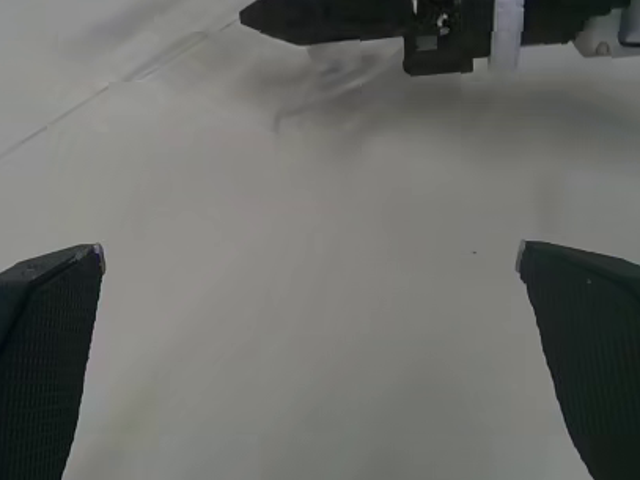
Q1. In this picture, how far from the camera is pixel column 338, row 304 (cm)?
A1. 21.7

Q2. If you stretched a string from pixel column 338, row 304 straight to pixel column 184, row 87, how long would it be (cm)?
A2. 16.1

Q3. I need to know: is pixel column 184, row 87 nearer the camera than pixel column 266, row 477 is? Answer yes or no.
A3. No

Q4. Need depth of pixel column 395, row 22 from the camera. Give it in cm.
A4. 24.6

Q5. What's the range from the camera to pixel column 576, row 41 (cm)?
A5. 25.2

